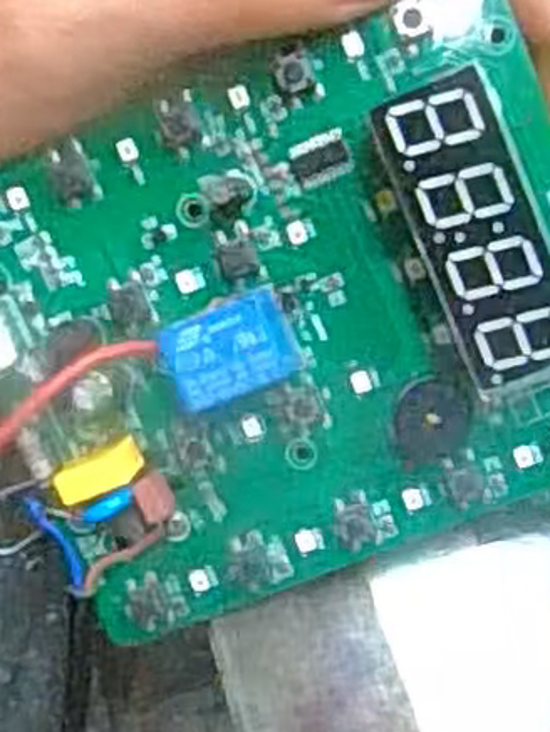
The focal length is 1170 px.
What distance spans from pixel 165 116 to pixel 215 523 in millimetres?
74

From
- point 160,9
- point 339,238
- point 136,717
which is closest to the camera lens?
point 160,9

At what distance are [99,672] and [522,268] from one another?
0.687ft

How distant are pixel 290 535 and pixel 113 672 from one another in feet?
0.488

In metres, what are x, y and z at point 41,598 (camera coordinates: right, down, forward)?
(-0.070, 0.070, 0.353)

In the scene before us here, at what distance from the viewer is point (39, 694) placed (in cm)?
34.7

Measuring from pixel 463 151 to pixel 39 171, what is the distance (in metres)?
0.076

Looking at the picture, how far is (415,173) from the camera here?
191 mm

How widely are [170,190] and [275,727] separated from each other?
4.04 inches

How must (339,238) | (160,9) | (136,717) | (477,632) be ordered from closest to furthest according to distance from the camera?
1. (160,9)
2. (339,238)
3. (136,717)
4. (477,632)

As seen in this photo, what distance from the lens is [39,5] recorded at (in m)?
0.192

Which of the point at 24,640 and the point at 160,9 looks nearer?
the point at 160,9

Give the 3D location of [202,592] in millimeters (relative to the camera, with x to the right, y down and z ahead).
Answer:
(-14, 43, 223)

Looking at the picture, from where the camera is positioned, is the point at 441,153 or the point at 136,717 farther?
the point at 136,717

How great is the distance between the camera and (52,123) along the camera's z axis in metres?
0.204

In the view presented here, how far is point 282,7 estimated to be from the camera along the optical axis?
0.629 ft

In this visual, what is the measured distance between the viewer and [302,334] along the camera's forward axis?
8.35 inches

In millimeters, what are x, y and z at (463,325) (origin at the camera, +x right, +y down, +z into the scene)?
(31, -7, 192)

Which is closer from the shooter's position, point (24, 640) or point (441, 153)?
point (441, 153)

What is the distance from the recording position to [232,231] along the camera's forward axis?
21.1 centimetres

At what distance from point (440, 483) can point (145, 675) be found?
165 millimetres

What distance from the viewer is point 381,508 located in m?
0.214

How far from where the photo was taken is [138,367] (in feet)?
0.719
